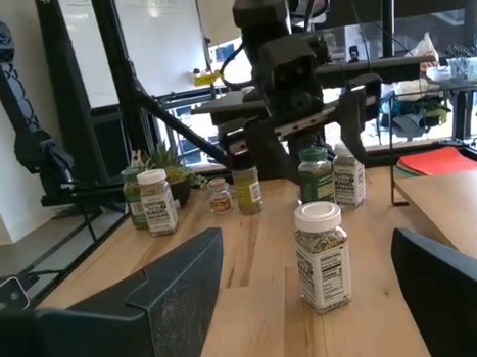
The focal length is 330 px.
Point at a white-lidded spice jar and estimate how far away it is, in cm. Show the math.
Location: (347, 167)
Endpoints: (333, 174), (364, 174)
Span in the image = 364 − 333 = 31 px
Real span ≈ 5.2 cm
Depth = focal length × real span ÷ span in the image = 330 × 5.2 ÷ 31 = 55.4 cm
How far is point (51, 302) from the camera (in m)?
0.42
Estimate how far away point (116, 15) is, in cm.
67.0
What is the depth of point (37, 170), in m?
0.77
